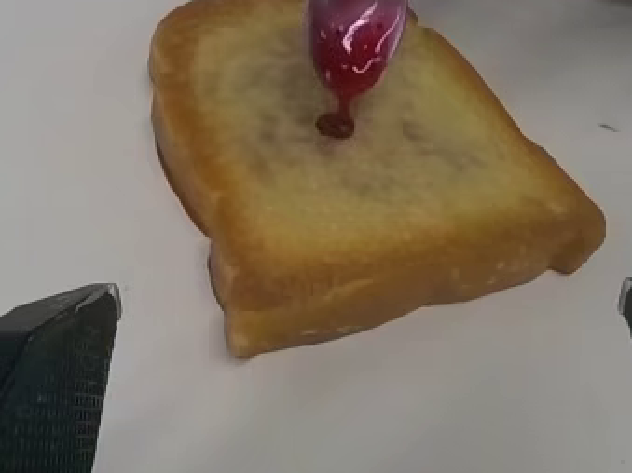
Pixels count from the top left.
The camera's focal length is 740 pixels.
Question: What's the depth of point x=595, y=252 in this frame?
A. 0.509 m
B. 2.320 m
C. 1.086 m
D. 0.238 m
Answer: D

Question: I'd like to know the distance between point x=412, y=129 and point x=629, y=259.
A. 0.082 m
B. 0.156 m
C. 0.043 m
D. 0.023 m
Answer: A

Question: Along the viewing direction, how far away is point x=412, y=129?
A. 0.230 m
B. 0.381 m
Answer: A

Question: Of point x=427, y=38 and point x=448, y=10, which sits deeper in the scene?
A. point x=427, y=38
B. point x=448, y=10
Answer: B

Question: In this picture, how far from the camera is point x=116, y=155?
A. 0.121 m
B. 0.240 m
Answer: B

